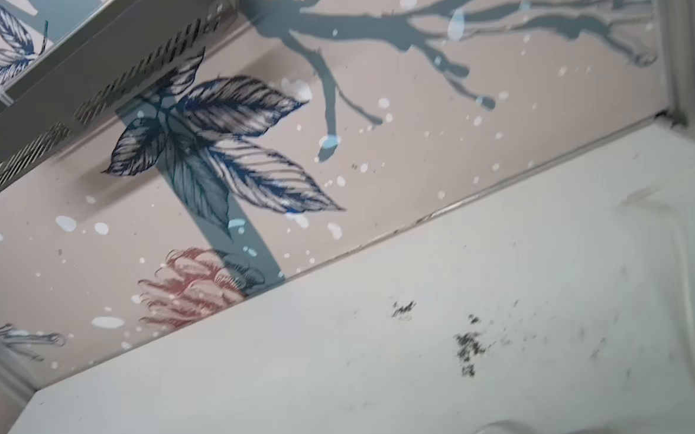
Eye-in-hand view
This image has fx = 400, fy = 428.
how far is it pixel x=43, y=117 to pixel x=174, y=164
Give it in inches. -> 8.5 in.
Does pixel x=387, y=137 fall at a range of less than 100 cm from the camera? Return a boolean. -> True
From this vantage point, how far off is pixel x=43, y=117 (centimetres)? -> 37.2 cm.
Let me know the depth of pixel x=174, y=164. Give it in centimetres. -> 58.0 cm.
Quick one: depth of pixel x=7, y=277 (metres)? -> 0.654 m.
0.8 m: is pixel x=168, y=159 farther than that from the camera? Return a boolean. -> False
